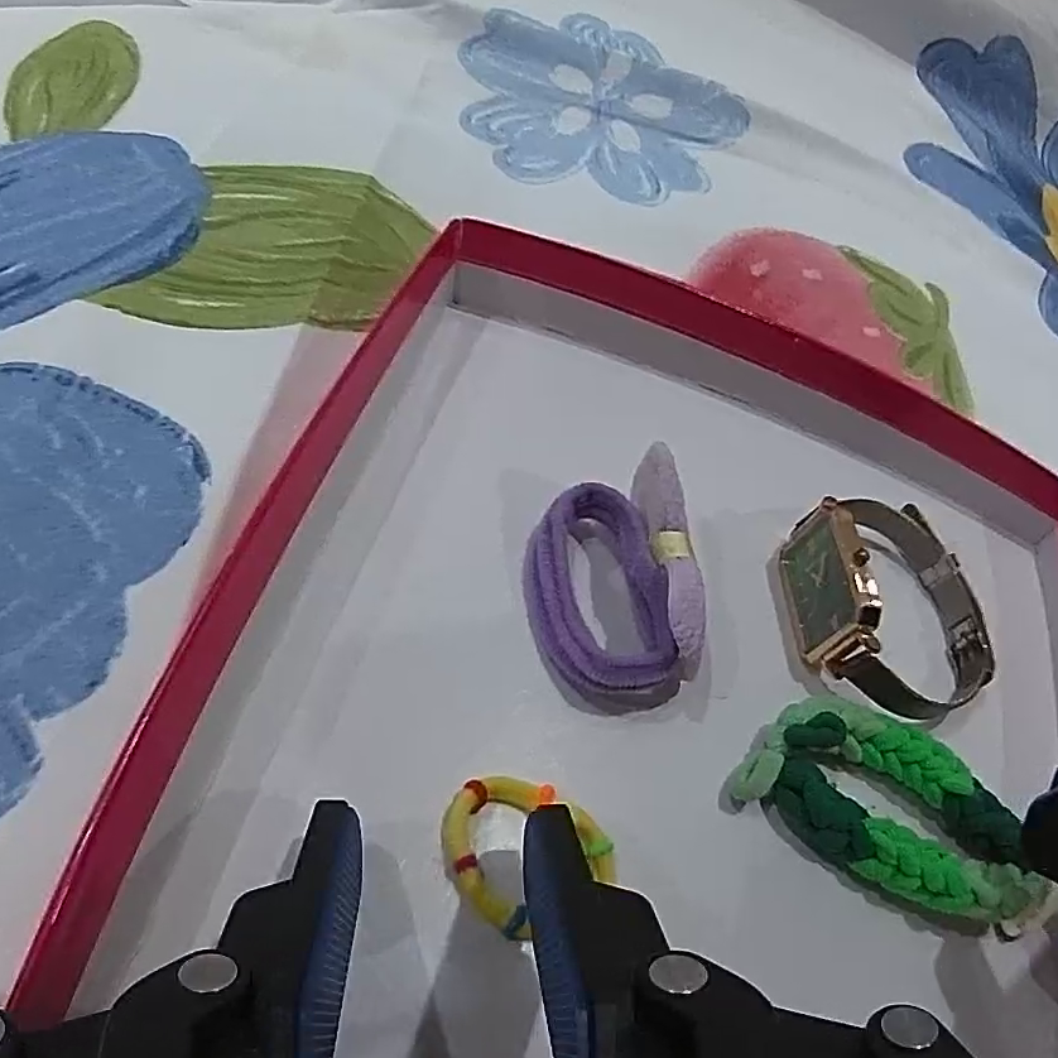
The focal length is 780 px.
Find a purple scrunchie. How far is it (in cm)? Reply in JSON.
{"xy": [668, 600], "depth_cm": 14.7}
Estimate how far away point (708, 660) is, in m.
0.16
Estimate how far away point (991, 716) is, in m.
0.17
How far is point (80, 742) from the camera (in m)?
0.13
